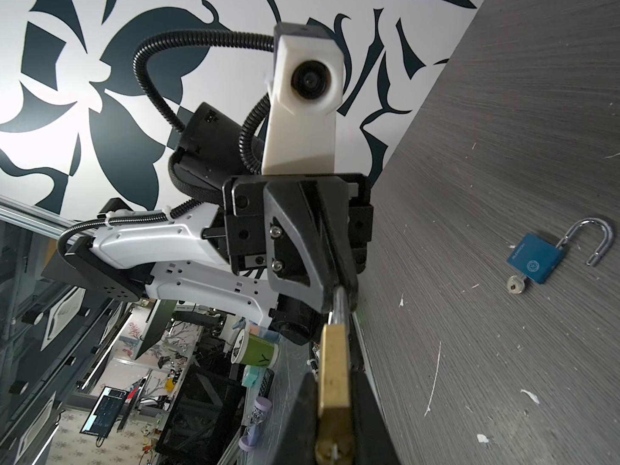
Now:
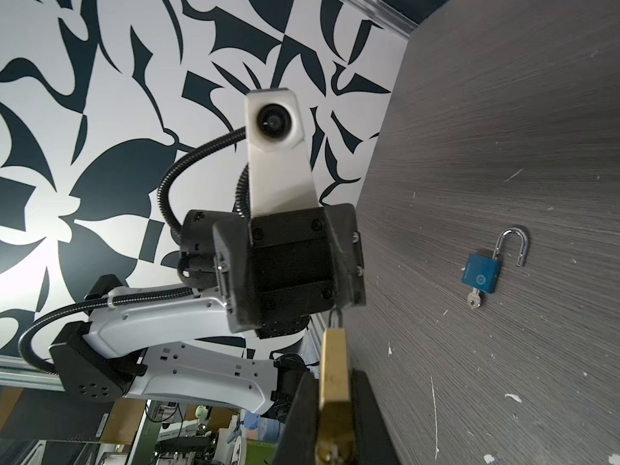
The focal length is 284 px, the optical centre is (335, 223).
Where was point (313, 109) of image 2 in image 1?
[377, 12]
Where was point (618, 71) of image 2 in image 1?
out of view
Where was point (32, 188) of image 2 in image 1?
[62, 43]
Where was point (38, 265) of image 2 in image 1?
[70, 129]
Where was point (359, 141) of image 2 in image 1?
[421, 65]
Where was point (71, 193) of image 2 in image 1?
[102, 58]
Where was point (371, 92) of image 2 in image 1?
[453, 3]
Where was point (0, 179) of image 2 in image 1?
[30, 25]
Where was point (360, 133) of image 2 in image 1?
[425, 56]
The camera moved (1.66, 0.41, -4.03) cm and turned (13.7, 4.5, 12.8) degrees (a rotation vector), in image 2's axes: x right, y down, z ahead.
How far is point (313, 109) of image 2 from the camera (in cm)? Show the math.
In image 1: (377, 12)
Lens distortion: small, but non-square pixels can throw off triangulation
Estimated depth ≈ 73.4 cm
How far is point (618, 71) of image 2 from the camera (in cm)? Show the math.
In image 1: out of view, so can't triangulate
Estimated depth ≈ 25.3 cm
